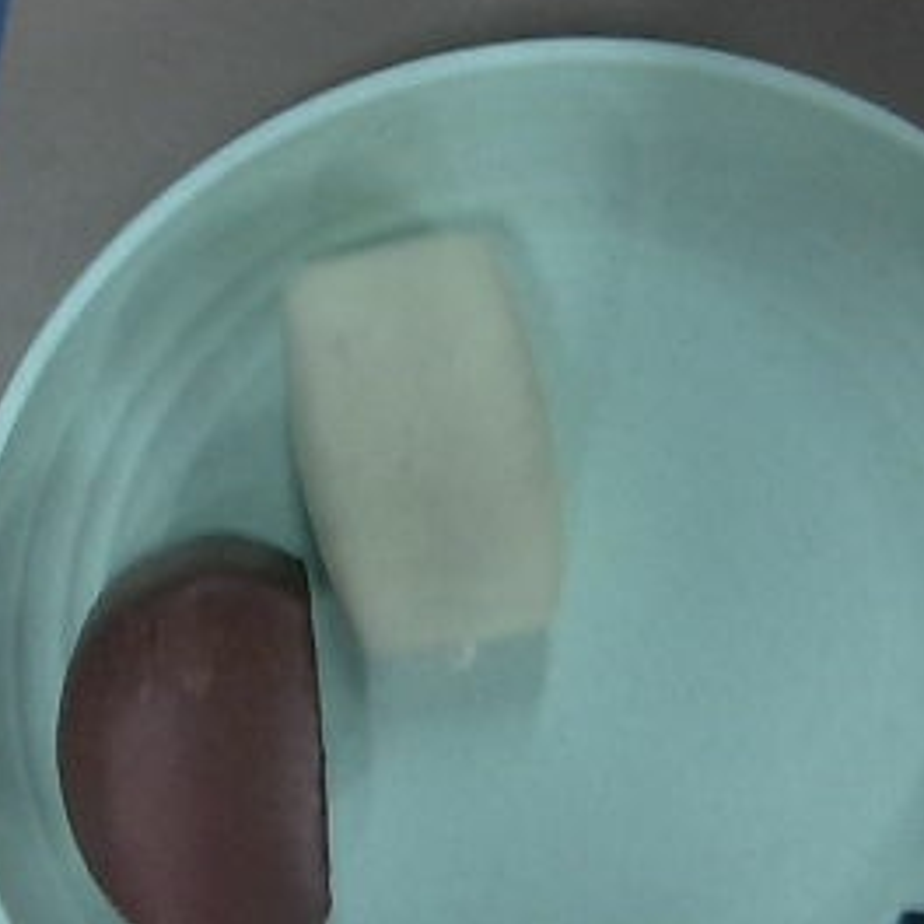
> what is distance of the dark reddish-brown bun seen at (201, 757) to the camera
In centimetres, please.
23.5 cm
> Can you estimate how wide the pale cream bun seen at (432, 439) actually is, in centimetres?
4.1 cm
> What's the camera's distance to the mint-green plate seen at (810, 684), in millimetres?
272 mm
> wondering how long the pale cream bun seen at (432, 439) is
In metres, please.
0.068 m
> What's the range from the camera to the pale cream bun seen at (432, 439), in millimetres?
260 mm
